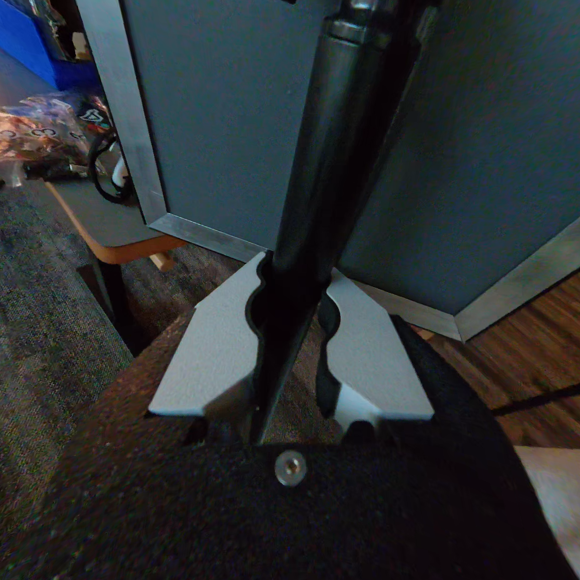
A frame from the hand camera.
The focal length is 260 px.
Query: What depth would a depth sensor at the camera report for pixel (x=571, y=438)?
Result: 135.5 cm
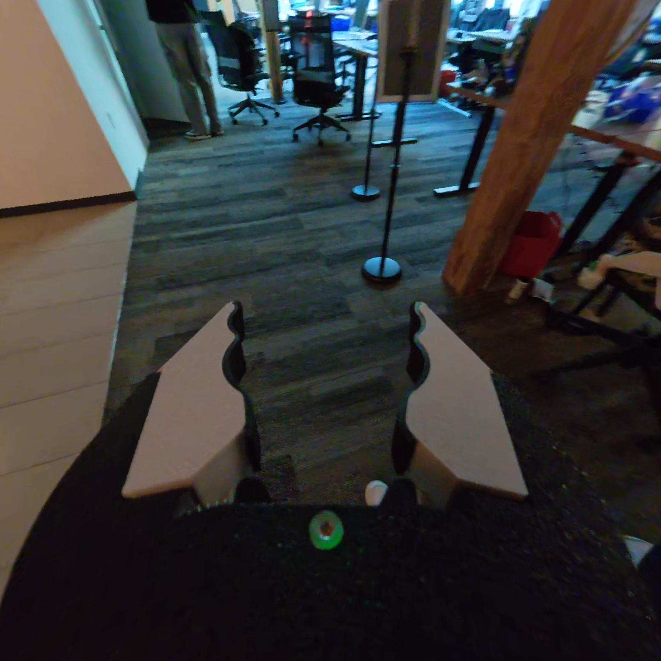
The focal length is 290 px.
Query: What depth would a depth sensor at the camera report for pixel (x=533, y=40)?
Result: 98.6 cm
